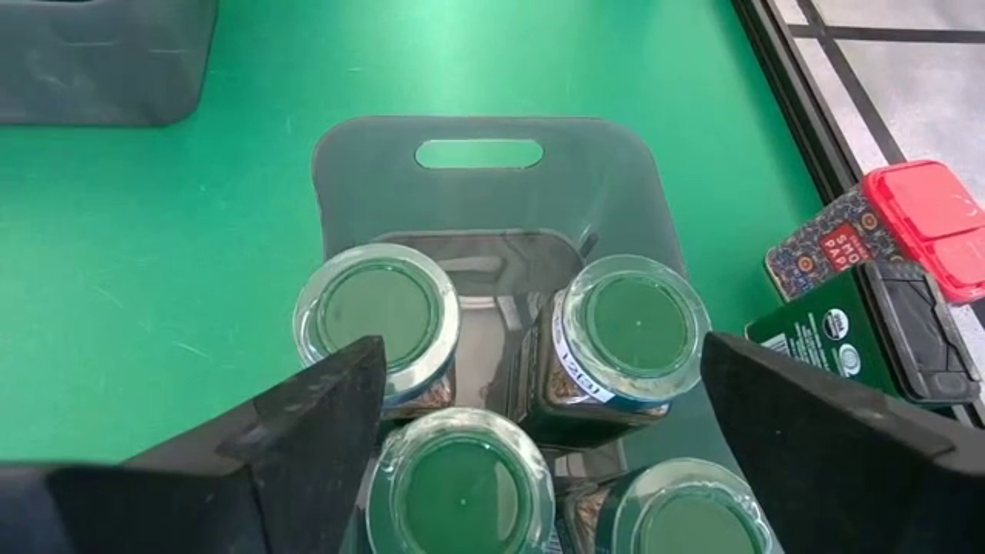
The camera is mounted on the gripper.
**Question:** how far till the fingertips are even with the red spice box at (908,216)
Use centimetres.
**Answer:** 11.6 centimetres

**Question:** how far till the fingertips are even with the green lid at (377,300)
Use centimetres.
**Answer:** 3.0 centimetres

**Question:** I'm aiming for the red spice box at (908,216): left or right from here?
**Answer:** Right

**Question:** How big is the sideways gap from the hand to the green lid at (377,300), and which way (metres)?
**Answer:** Left 0.041 metres

